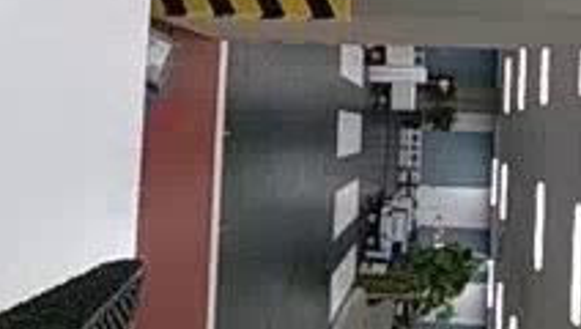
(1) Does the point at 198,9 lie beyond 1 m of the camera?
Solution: yes
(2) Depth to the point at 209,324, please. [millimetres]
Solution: The point at 209,324 lies at roughly 3387 mm from the camera.
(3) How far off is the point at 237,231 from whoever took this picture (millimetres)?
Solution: Along the camera's viewing axis, the point at 237,231 is 3728 mm out.
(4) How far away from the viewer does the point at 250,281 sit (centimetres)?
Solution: The camera sees the point at 250,281 at a depth of 406.5 cm.
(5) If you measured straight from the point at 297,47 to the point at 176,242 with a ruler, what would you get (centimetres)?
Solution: The vector from the point at 297,47 to the point at 176,242 has a length of 237.0 cm.
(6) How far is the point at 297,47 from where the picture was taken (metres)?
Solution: Along the camera's viewing axis, the point at 297,47 is 4.808 m out.
